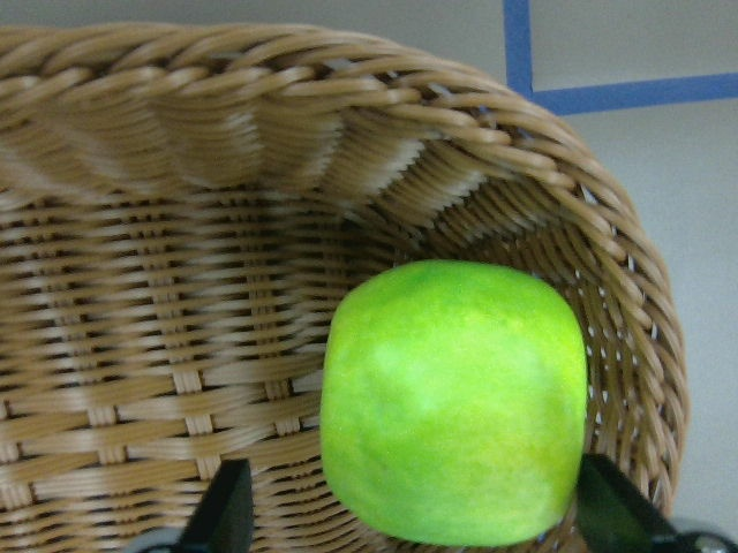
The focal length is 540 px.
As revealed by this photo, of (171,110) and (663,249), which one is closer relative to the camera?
(171,110)

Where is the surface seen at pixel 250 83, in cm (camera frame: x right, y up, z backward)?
(-2.8, 4.5, -12.4)

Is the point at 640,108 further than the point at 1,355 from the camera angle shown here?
Yes

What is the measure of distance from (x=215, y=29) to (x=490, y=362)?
0.103 m

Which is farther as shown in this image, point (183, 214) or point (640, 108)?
point (640, 108)

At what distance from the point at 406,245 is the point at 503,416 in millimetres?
83

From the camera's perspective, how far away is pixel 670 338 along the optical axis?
163mm

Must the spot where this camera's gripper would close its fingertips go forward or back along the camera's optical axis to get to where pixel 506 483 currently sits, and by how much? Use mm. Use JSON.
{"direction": "back", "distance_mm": 19}

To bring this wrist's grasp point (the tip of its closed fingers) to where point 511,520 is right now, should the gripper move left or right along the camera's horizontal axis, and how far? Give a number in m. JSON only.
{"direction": "right", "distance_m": 0.026}

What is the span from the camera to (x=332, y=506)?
216mm

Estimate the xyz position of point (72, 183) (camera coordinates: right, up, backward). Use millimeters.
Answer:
(-94, 29, -168)

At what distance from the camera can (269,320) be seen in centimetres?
19.5

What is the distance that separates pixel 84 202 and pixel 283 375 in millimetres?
90

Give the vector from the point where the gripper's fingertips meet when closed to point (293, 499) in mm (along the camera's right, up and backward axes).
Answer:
(-42, -30, -50)

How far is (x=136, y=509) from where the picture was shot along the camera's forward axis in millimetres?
200

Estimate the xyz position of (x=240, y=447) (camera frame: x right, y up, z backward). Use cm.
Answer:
(-4.9, -6.4, -20.2)

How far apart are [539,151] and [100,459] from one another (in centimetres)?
18.1

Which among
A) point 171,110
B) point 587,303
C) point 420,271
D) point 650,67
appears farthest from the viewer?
point 650,67

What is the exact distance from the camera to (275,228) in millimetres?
190

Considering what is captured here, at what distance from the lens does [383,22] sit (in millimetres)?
197

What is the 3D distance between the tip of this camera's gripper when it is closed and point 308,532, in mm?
80

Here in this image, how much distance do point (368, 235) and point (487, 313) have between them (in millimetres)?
70

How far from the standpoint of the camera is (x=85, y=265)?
18.2 centimetres

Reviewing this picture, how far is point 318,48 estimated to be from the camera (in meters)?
0.125

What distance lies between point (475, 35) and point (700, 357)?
0.184 m

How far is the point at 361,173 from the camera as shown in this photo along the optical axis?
6.71 inches

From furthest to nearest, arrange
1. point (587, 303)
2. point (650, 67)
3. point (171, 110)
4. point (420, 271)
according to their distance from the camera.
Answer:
point (650, 67) > point (587, 303) > point (420, 271) > point (171, 110)
